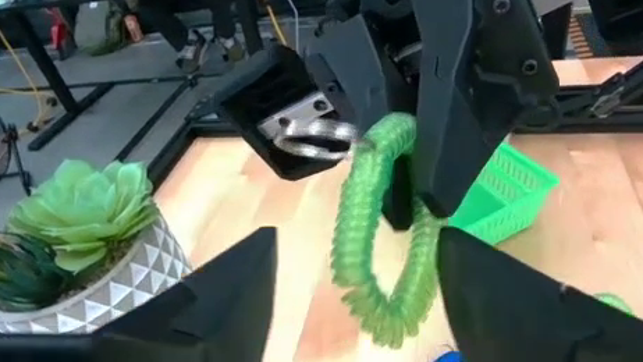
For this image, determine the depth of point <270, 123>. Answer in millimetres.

209

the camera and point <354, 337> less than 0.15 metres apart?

No.

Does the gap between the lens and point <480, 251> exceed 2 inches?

Yes.

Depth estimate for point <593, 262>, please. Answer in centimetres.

37.5

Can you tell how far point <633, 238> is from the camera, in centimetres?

38.3

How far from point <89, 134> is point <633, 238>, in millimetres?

2783

